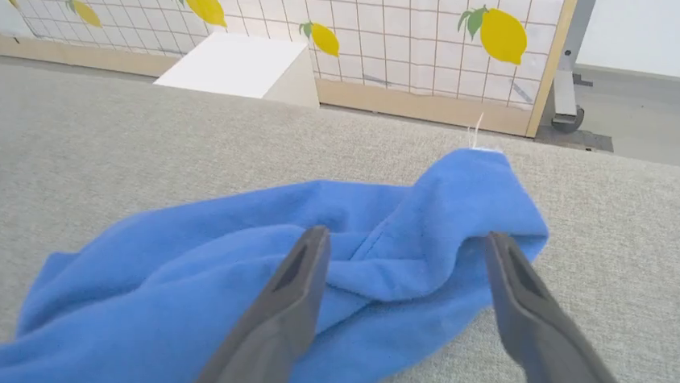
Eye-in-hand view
[request] Which is the more faraway one, the surface at (x=628, y=382) or the surface at (x=670, y=112)?
[reply] the surface at (x=670, y=112)
[request] Please report the distance between the lens and the surface at (x=652, y=127). [cm] A rough figure will do. Say it as you would aloud.
[reply] sixty-seven centimetres
[request] Where along the depth axis is the surface at (x=162, y=143), counting from the camera? [cm] A rough figure will do. Say it as you would aloud.
[reply] twenty-six centimetres
[request] dist the surface at (x=670, y=112) to the surface at (x=92, y=131)? [cm] A rough figure will do. Say it as you would aloud.
[reply] eighty-nine centimetres
[request] Which is at less depth: the surface at (x=593, y=35) or the surface at (x=340, y=359)?
[reply] the surface at (x=340, y=359)
[request] Estimate how far from the lens the surface at (x=92, y=131) is. [cm] A rough figure will do. Say it as you would aloud.
[reply] twenty-eight centimetres
